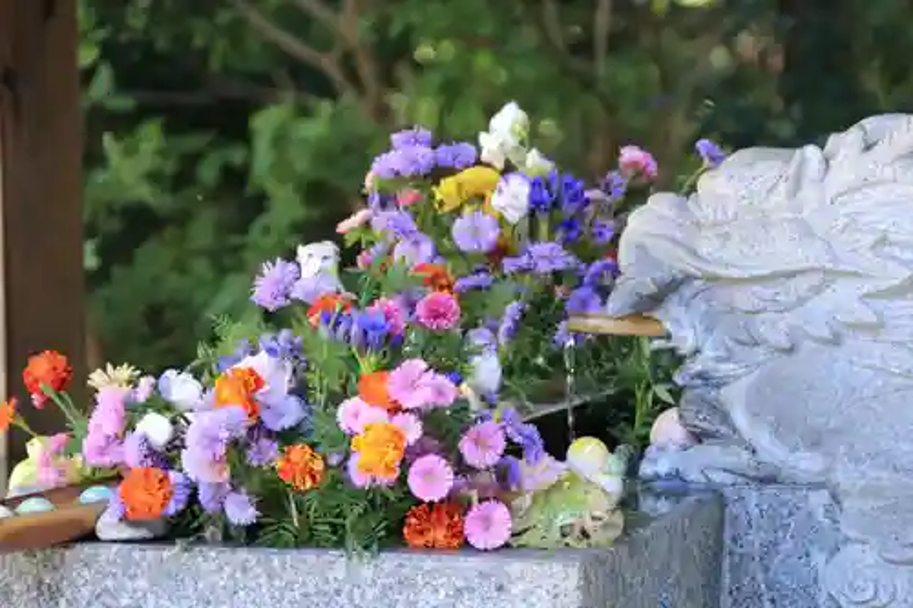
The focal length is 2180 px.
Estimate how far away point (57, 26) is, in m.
3.009
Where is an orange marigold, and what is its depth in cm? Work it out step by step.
Pixel: (380, 450)
Opposite edges: (378, 477), (382, 422)
Apparent size = √((382 - 378)² + (477 - 422)²) = 55 px
Real size ≈ 4.8 cm
Depth = focal length · real size / apparent size = 2180 · 4.8 / 55 = 190.3 cm
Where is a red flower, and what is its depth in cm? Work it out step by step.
Pixel: (46, 375)
Opposite edges: (31, 400), (61, 355)
Apparent size = √((61 - 31)² + (400 - 355)²) = 54 px
Real size ≈ 5.1 cm
Depth = focal length · real size / apparent size = 2180 · 5.1 / 54 = 205.9 cm
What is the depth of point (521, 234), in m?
2.571
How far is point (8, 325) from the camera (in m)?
2.928
